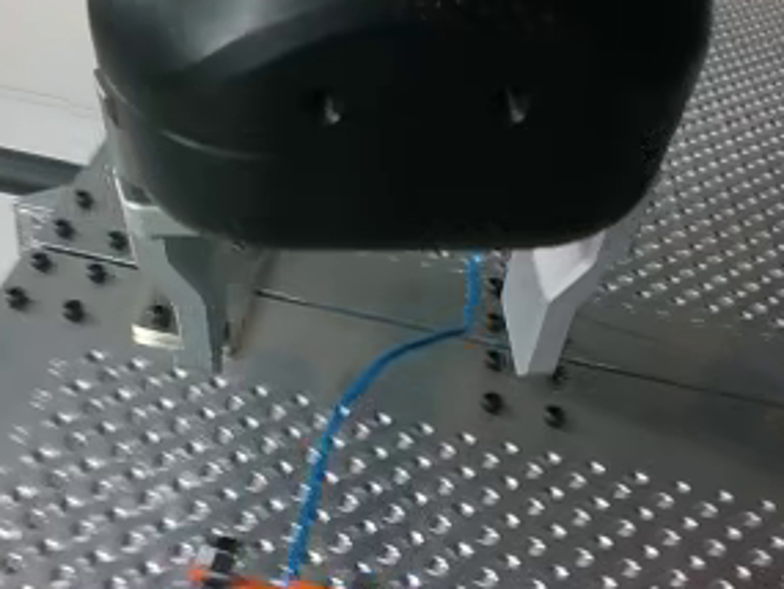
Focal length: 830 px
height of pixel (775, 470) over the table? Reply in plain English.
Relative to the table, the height of pixel (775, 470) is 0 millimetres.

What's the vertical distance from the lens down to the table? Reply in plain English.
The camera is 295 millimetres above the table.

